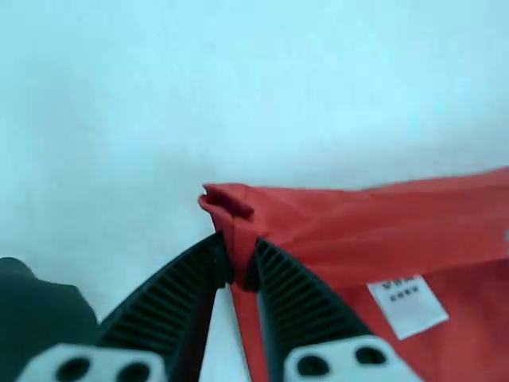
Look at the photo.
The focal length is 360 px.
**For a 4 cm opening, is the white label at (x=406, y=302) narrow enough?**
yes

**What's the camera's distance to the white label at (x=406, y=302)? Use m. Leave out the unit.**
0.188

